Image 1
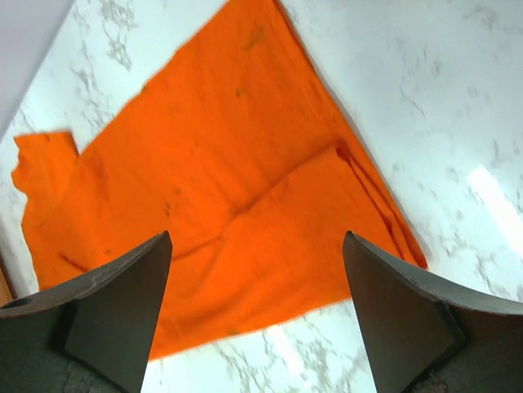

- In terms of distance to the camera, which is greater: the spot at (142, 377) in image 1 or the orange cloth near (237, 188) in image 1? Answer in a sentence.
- Given the spot at (142, 377) in image 1 and the orange cloth near (237, 188) in image 1, the farther one from the lens is the orange cloth near (237, 188) in image 1.
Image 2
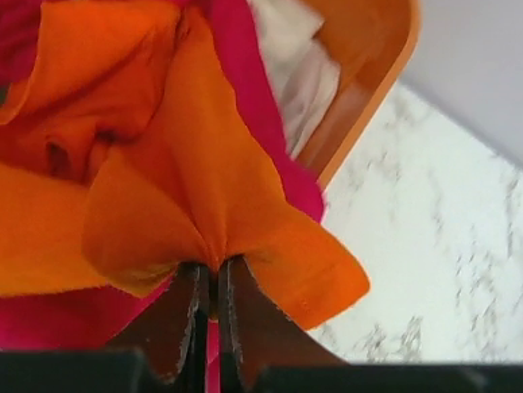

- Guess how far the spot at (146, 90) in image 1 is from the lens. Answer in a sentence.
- The depth of the spot at (146, 90) in image 1 is 378 millimetres.
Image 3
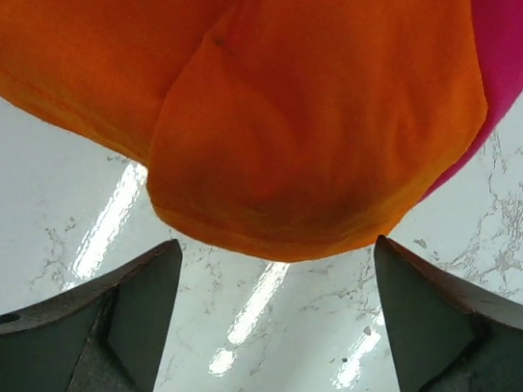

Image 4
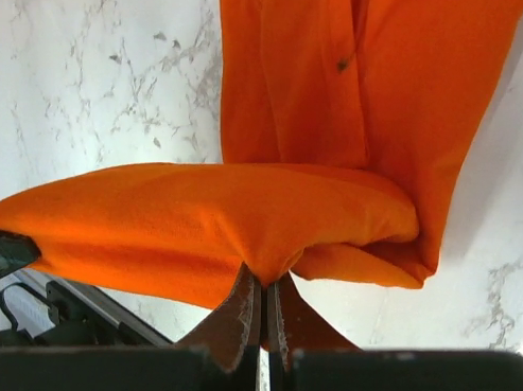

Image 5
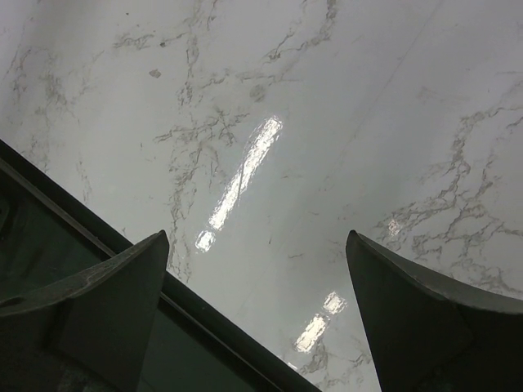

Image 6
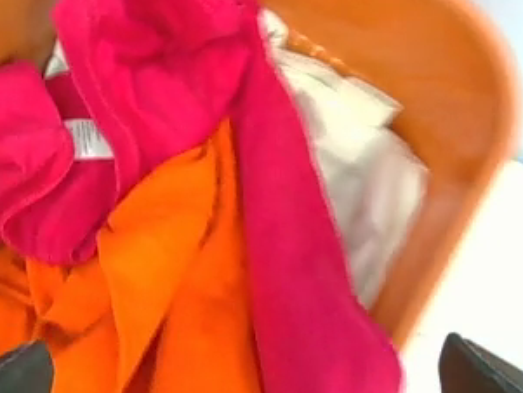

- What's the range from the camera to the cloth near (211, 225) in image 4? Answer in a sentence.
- The cloth near (211, 225) in image 4 lies at roughly 144 millimetres from the camera.
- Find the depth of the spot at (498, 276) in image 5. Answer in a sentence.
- The spot at (498, 276) in image 5 lies at roughly 209 millimetres from the camera.
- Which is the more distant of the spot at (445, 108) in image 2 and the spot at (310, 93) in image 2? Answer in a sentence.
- Comparing how far the spot at (445, 108) in image 2 and the spot at (310, 93) in image 2 are from the camera, the farther is the spot at (445, 108) in image 2.
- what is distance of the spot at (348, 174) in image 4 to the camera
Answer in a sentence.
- From where the picture was taken, the spot at (348, 174) in image 4 is about 228 millimetres away.
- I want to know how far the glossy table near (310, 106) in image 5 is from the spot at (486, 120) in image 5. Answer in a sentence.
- The estimated distance from the spot at (486, 120) in image 5 to the glossy table near (310, 106) in image 5 is 115 millimetres.
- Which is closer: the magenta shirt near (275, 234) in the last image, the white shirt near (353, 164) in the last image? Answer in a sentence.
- Between the white shirt near (353, 164) in the last image and the magenta shirt near (275, 234) in the last image, the nearer to the camera turns out to be the magenta shirt.
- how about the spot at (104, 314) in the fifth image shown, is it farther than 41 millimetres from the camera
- yes
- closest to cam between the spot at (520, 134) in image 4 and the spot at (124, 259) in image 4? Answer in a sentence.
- Of the spot at (520, 134) in image 4 and the spot at (124, 259) in image 4, the camera is closer to the spot at (124, 259) in image 4.
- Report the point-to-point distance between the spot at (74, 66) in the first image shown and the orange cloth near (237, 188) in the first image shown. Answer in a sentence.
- Taking depth into account, the spot at (74, 66) in the first image shown and the orange cloth near (237, 188) in the first image shown are 315 millimetres apart.
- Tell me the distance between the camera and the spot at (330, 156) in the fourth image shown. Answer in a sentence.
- The depth of the spot at (330, 156) in the fourth image shown is 265 millimetres.
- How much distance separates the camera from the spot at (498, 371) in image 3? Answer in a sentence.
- Looking through the camera, the spot at (498, 371) in image 3 is about 64 millimetres away.
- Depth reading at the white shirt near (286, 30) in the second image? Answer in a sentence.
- Judging by eye, the white shirt near (286, 30) in the second image is 481 millimetres from the camera.
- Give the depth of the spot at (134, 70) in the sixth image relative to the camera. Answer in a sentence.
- Measured from the camera, the spot at (134, 70) in the sixth image is 425 millimetres away.
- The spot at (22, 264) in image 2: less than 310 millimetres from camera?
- yes
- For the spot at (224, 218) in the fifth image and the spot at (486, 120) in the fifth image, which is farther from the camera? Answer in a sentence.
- For the spot at (224, 218) in the fifth image versus the spot at (486, 120) in the fifth image, the deeper object is the spot at (224, 218) in the fifth image.
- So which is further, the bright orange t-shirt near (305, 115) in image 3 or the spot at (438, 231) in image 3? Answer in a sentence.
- Comparing how far the bright orange t-shirt near (305, 115) in image 3 and the spot at (438, 231) in image 3 are from the camera, the farther is the spot at (438, 231) in image 3.
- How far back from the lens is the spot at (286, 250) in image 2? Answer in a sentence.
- Seen from the camera, the spot at (286, 250) in image 2 lies at a depth of 145 millimetres.
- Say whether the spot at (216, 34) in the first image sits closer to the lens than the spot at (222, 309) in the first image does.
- yes
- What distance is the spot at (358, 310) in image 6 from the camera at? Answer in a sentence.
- Relative to the camera, the spot at (358, 310) in image 6 sits at a depth of 339 millimetres.
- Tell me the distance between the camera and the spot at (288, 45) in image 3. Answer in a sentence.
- The camera's distance to the spot at (288, 45) in image 3 comes out to 113 millimetres.
